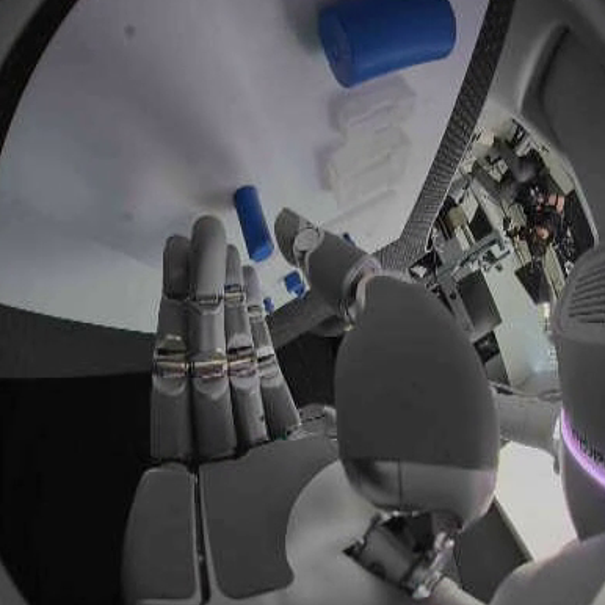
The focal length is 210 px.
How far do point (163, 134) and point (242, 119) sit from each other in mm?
40

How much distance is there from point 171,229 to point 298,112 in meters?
0.099

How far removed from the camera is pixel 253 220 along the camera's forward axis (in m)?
0.119

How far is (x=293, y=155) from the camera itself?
0.130 m

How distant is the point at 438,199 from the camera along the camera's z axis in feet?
1.008

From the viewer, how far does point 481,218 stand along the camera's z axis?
3.646ft

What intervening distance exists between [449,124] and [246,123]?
20.5 cm

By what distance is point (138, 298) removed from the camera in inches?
6.41

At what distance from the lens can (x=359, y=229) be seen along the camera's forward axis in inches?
10.23

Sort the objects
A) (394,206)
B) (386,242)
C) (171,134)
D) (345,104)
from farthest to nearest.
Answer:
(386,242) → (394,206) → (345,104) → (171,134)

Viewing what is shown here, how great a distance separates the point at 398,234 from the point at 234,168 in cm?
32.1

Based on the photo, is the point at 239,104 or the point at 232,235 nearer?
the point at 239,104

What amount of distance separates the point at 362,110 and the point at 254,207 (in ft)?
0.288

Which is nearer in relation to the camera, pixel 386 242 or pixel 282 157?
pixel 282 157

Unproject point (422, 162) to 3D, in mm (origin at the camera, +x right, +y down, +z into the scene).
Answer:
(128, -122, 188)

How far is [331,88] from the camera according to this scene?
3.88 inches

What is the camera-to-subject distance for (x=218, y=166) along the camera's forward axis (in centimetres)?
10.8

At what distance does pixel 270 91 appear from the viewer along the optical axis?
87 mm

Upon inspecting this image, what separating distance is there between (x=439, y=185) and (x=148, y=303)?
1.312 ft

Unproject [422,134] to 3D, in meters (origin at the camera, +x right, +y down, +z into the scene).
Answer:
(0.106, -0.123, 0.150)

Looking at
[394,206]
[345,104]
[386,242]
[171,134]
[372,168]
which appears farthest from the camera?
[386,242]

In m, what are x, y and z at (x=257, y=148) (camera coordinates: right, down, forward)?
(-0.026, -0.073, 0.112)
